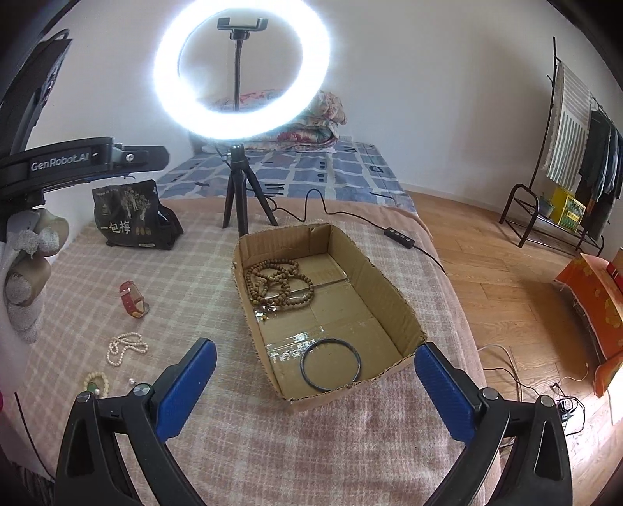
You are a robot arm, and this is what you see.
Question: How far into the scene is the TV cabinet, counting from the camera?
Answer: I can't spot any TV cabinet.

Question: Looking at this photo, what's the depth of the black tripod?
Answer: ~39.0 centimeters

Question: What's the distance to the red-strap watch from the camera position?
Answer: ~27.6 centimeters

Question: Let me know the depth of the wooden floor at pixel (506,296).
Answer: ~84.2 centimeters

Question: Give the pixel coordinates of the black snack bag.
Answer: (132,218)

